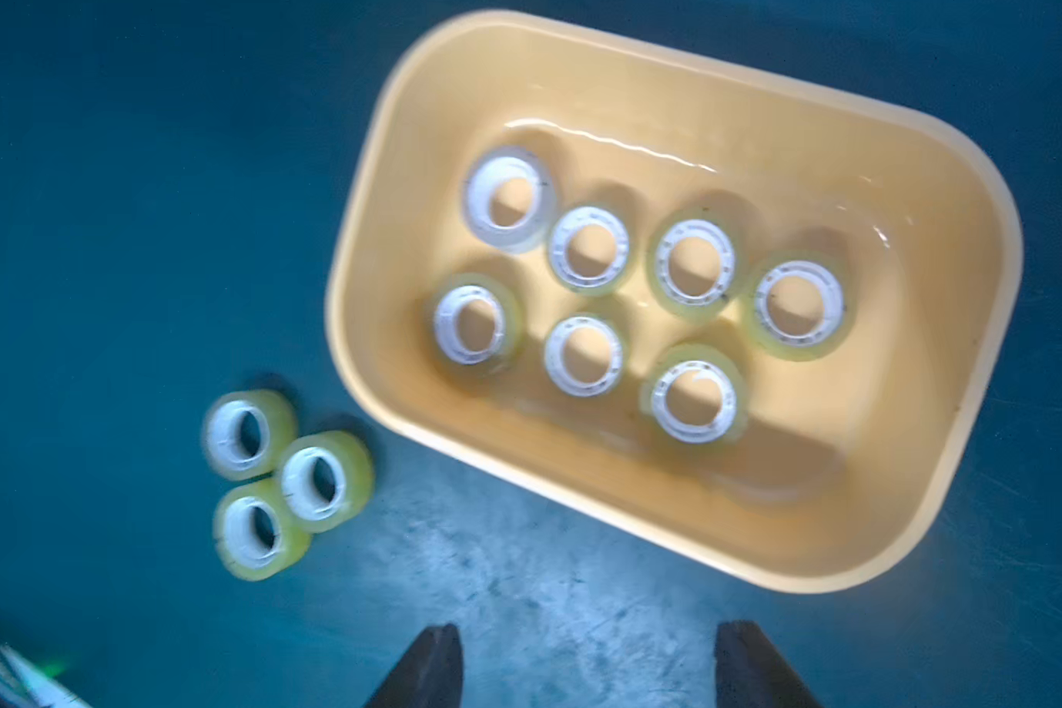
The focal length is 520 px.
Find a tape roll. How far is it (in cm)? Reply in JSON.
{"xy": [239, 460], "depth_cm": 28.3}
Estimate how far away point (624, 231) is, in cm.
24.0
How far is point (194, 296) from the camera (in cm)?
30.1
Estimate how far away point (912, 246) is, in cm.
22.0
